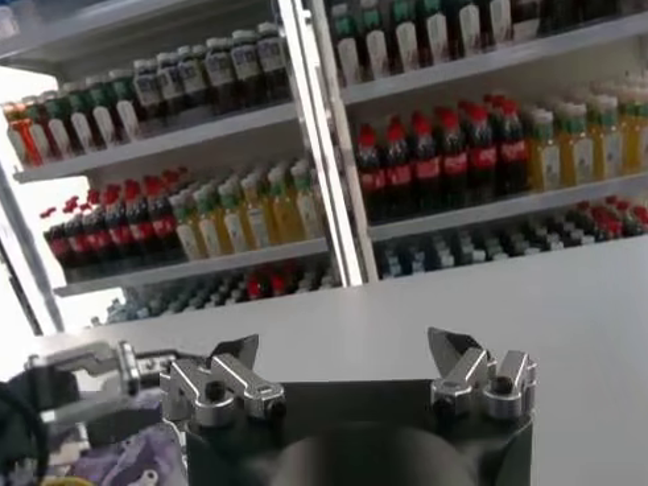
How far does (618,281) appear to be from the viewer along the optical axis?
48.8 cm

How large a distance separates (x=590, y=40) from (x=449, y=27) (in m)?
0.321

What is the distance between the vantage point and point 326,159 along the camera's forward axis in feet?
3.294

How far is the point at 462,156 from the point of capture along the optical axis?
108.0 centimetres

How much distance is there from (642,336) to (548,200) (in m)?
0.735

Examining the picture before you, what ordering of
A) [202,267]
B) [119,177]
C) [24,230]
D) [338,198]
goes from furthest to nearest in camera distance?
[24,230] > [119,177] > [202,267] > [338,198]

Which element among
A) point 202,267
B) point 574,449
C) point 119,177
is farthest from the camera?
point 119,177

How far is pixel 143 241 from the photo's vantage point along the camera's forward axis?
1.271 m

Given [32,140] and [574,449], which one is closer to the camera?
[574,449]

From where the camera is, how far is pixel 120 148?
1221 mm

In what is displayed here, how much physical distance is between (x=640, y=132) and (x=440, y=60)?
1.635 feet

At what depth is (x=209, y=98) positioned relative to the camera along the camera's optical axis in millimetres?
1186

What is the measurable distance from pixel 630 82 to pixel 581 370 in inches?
42.95

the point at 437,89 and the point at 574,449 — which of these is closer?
the point at 574,449

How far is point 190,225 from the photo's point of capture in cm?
123.8

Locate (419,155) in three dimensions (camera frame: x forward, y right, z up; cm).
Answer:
(110.1, 24.4, 22.4)

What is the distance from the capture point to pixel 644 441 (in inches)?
11.45

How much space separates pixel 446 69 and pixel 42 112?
1.129 m

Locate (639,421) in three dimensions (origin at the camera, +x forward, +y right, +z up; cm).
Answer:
(30.7, 23.0, -13.0)

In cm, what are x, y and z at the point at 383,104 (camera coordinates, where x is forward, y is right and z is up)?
(133.9, 18.5, 42.8)

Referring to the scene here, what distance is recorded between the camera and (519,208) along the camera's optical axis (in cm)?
107.4

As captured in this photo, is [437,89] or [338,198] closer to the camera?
[338,198]

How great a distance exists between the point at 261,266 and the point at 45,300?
4.599 feet
